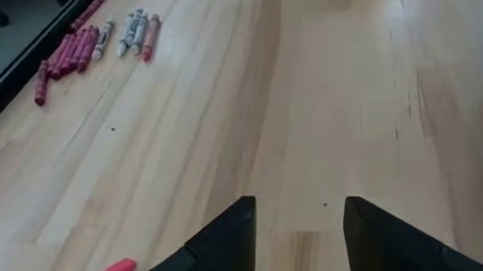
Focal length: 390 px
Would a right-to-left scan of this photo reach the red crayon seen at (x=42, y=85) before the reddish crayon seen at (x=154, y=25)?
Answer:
no
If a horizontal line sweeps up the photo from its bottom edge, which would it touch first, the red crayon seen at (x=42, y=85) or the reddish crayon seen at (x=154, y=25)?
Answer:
the red crayon
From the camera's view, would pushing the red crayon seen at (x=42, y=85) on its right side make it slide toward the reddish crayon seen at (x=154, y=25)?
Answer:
no
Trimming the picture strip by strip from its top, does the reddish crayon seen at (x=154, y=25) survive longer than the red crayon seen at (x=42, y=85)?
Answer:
no
